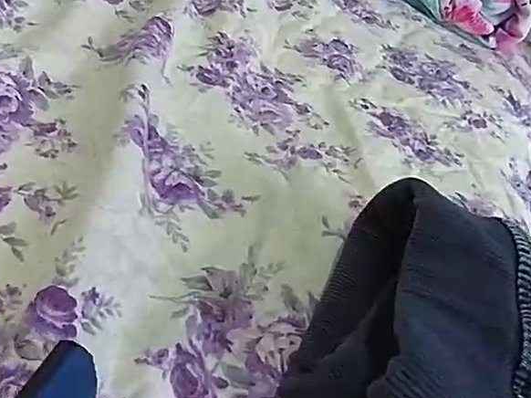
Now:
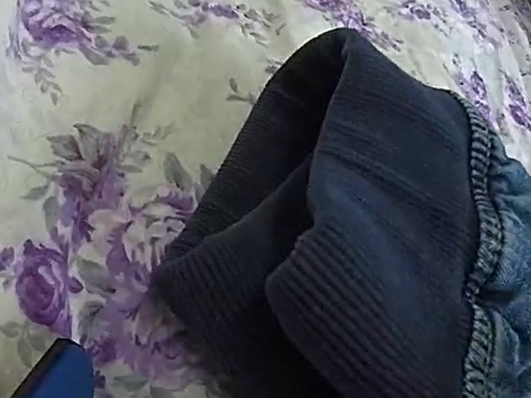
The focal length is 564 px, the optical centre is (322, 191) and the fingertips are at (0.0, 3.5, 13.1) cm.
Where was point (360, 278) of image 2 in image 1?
[433, 386]
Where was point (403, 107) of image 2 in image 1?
[462, 245]
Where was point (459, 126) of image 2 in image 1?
[508, 253]
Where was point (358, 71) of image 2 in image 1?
[426, 220]
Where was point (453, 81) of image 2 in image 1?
[510, 186]
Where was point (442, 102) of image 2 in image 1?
[495, 233]
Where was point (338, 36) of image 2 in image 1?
[409, 186]
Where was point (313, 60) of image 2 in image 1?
[389, 203]
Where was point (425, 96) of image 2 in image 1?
[480, 230]
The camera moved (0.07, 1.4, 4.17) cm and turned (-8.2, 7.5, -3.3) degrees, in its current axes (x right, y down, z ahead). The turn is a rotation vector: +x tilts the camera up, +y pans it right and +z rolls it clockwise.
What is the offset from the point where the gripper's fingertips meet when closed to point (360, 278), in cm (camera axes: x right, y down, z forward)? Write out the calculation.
Same point in image 1: (433, 386)
Lens distortion: too large to triangulate
Depth by eye ≈ 9.7 cm
Right of the camera = (x - centre x) × depth / focal length = (360 - 322) × 9.7 / 564 = 0.7 cm
Down from the camera = (y - centre y) × depth / focal length = (278 - 191) × 9.7 / 564 = 1.5 cm
Offset = (right, down, depth) - fingertips = (0.7, 1.5, 9.7) - (0.0, 3.5, 13.1) = (0.7, -2.0, -3.4) cm
Between the fingers? no
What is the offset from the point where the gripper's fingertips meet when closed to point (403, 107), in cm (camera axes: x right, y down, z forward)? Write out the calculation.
Same point in image 1: (462, 245)
Lens distortion: small
With the camera's turn undone = (462, 245) rotated by (8.2, -7.5, 3.3) degrees = (384, 169)
Parallax in y = 169 - 107 = 62 px
Pixels from centre = 169 - 191 = -22 px
Depth = (focal length × move down - pixels from centre × move ahead) / parallax = (564 × 1.4 - (-22) × 4.17) / 62 = (789.6 - (-91.74)) / 62 = 881.34 / 62 = 14.2 cm
Right of the camera = (x - centre x) × depth / focal length = (403 - 322) × 14.2 / 564 = 2.0 cm
Down from the camera = (y - centre y) × depth / focal length = (107 - 191) × 14.2 / 564 = -2.1 cm
Offset = (right, down, depth) - fingertips = (2.0, -2.1, 14.2) - (0.0, 3.5, 13.1) = (2.0, -5.6, 1.1) cm
Between the fingers? no
